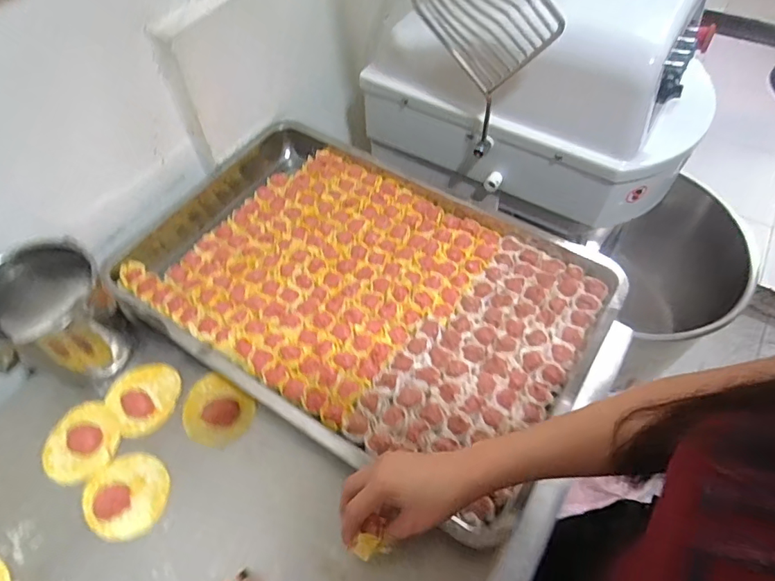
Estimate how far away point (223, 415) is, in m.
0.57
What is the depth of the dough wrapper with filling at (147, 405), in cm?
58.7
